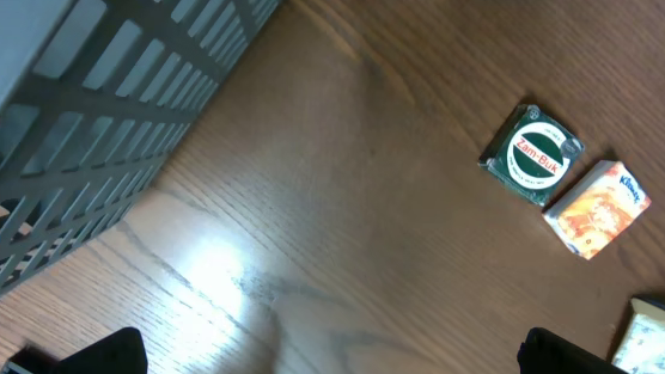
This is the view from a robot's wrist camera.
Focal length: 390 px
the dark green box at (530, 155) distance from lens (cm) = 32.7
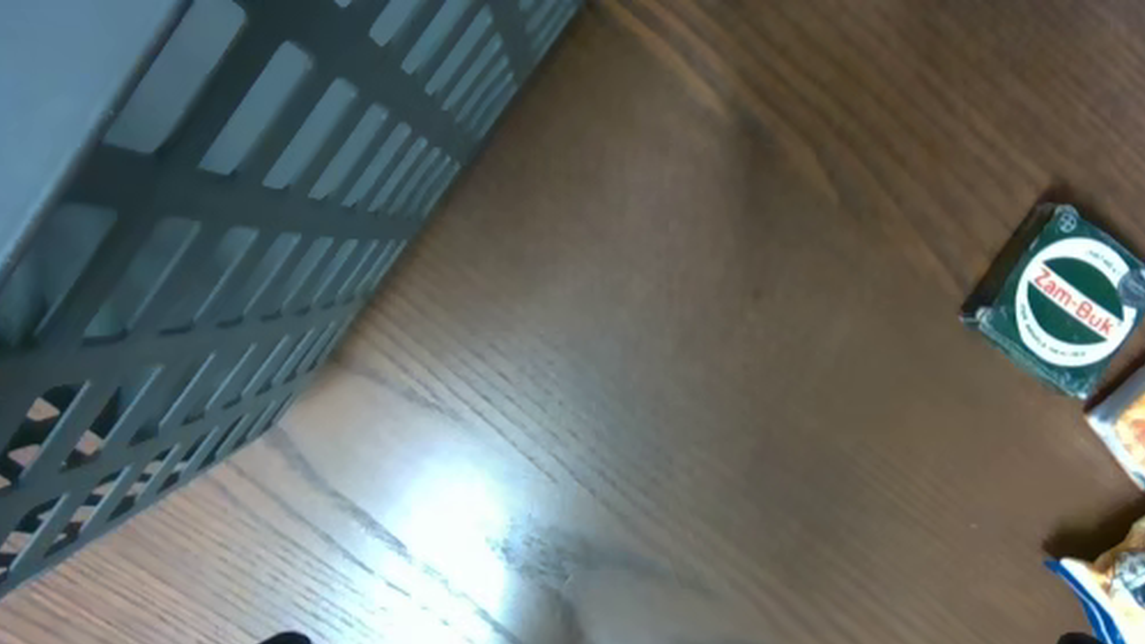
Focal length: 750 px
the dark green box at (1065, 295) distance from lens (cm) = 32.7
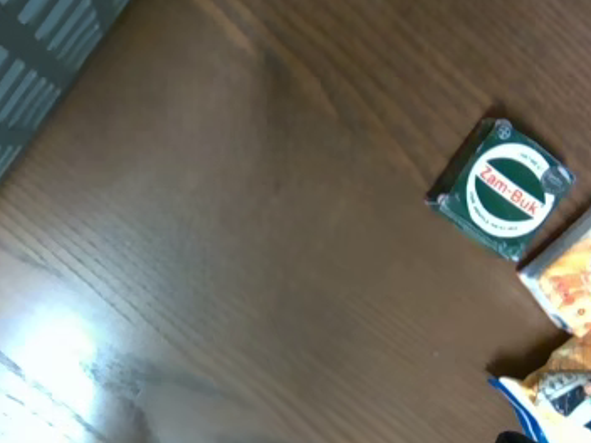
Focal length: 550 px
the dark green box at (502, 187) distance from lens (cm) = 32.7
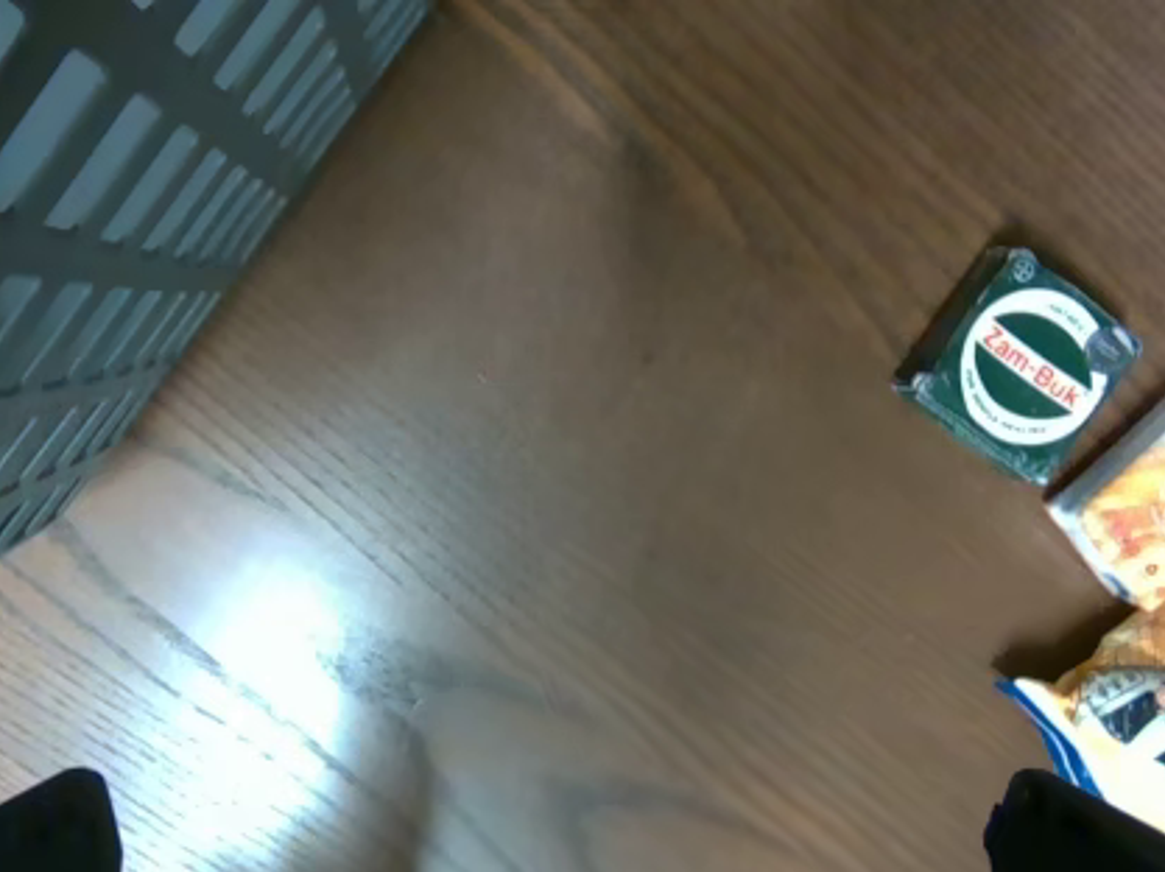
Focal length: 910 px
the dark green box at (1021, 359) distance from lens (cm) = 32.7
